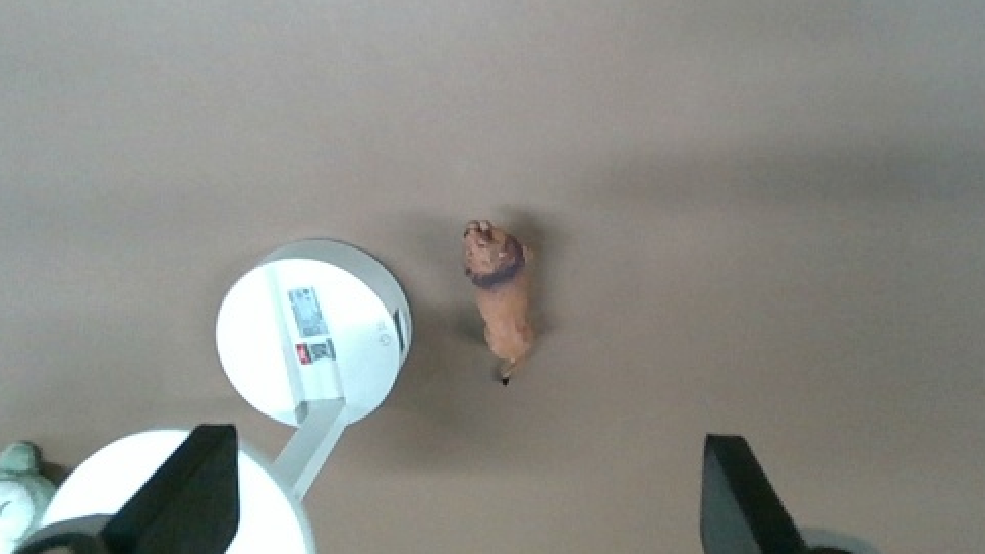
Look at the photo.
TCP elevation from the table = 33.2 cm
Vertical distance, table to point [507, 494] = 0.0 cm
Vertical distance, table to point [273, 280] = 2.9 cm
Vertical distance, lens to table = 47.4 cm
